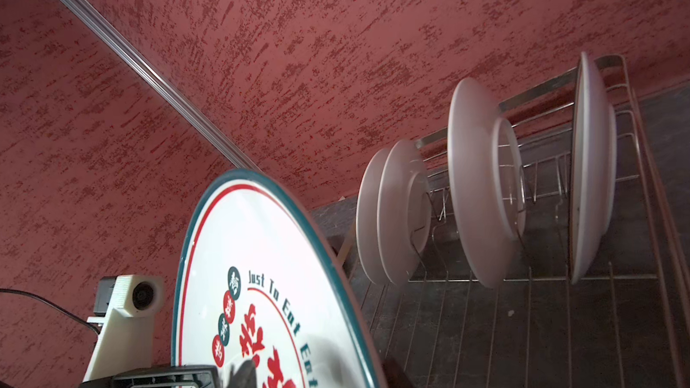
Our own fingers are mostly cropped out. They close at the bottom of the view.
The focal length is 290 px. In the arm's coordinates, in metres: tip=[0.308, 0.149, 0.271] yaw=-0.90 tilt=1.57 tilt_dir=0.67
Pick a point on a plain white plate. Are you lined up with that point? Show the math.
Plain white plate: pixel (371, 180)
Where the gripper would land if lowered vertically: (324, 386)
Gap right in the picture ~ 0.027 m
Gap up in the picture ~ 0.270 m
Picture right, in the arm's axes = (cos(yaw), sin(yaw)) = (cos(-0.90), sin(-0.90)) = (0.622, -0.783)
Picture up, in the arm's axes = (-sin(yaw), cos(yaw)) = (0.783, 0.622)
Move = gap right * picture right + gap up * picture up = 0.027 * (0.622, -0.783) + 0.270 * (0.783, 0.622) = (0.228, 0.147) m
Goal = tip + move = (0.308, 0.149) + (0.228, 0.147) = (0.536, 0.296) m
Distance to move = sqrt(0.228**2 + 0.147**2) = 0.271 m
Lined up (within 0.02 m)? 0.271 >= 0.02, so no
